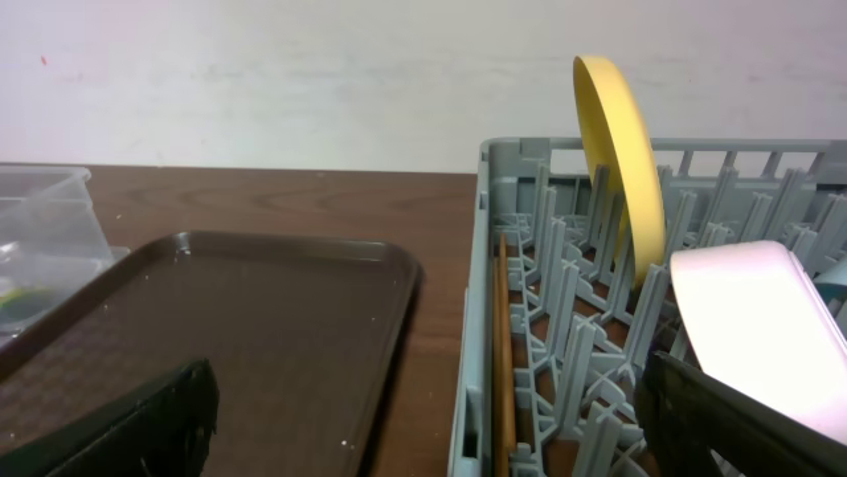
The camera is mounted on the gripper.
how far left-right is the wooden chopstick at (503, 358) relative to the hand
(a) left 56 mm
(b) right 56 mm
b
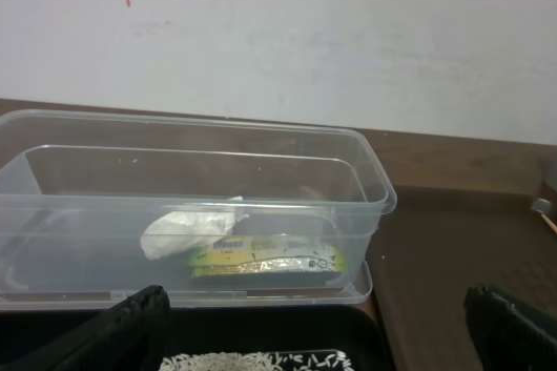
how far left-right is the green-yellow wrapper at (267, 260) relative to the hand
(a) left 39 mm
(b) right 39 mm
a
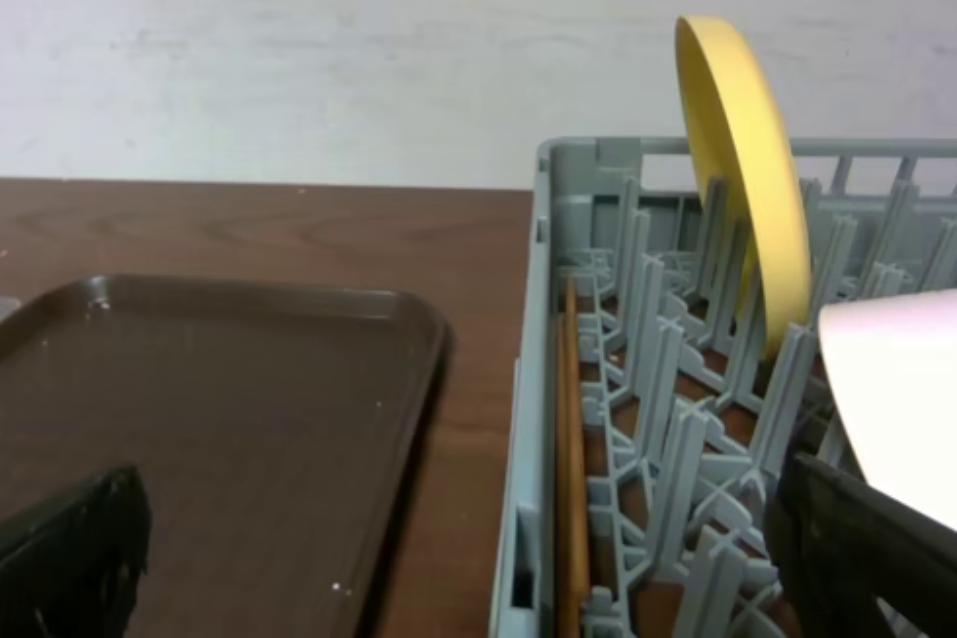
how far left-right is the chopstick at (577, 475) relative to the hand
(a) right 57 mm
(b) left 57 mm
a
